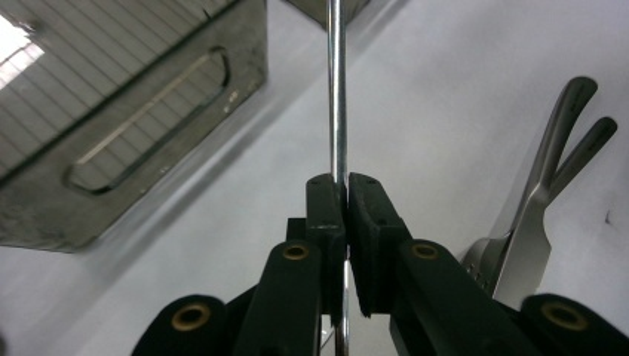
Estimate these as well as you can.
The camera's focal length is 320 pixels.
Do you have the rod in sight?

Yes

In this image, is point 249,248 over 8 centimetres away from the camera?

Yes

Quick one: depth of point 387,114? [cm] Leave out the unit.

21.0

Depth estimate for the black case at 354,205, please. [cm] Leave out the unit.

Black case not visible

